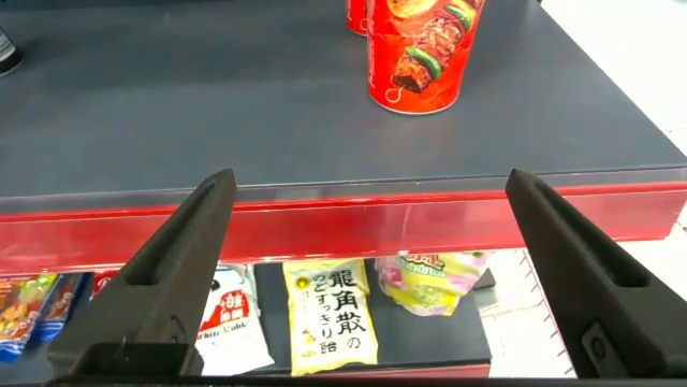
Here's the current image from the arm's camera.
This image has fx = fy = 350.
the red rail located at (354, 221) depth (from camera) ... 0.174 m
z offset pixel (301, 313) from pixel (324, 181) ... 0.313 m
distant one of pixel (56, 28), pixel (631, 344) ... Pixel (56, 28)
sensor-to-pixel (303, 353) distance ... 0.449 m
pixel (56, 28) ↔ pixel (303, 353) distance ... 0.421 m
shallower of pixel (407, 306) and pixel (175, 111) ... Pixel (175, 111)
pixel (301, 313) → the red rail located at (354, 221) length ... 0.346 m
